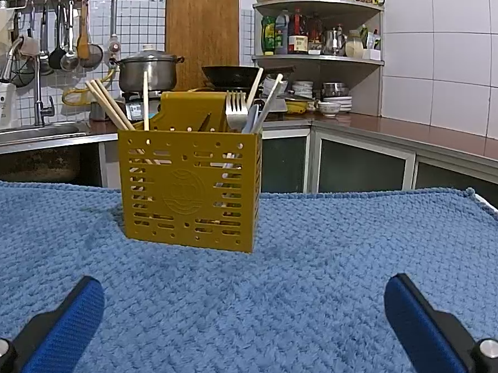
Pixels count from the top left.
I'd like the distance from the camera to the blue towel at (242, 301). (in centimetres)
28.5cm
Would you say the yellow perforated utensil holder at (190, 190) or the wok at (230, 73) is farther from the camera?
the wok
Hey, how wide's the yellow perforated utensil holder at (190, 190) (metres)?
0.155m
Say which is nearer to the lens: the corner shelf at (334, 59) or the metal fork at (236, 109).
the metal fork
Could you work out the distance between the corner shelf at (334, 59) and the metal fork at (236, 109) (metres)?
1.478m
